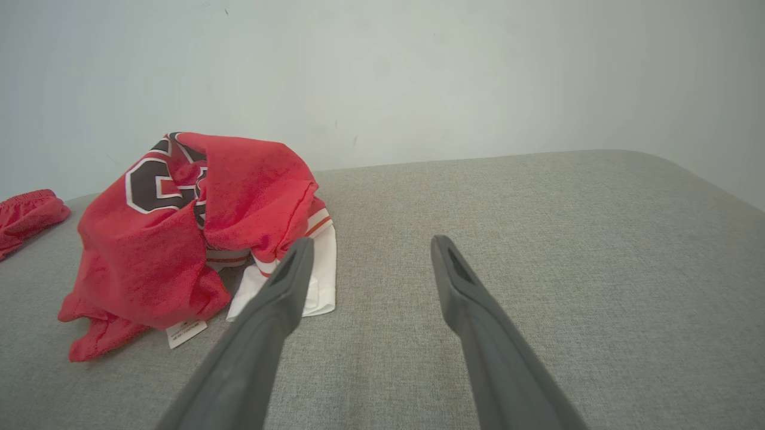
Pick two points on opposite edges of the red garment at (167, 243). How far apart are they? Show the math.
Actual span ≈ 19.8 cm
Edges: (84, 316), (283, 144)
Span in the image = √((283 − 84)² + (316 − 144)²) = 263 px
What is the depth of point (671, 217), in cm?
25.7
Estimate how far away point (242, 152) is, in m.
0.21
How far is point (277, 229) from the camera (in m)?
0.20
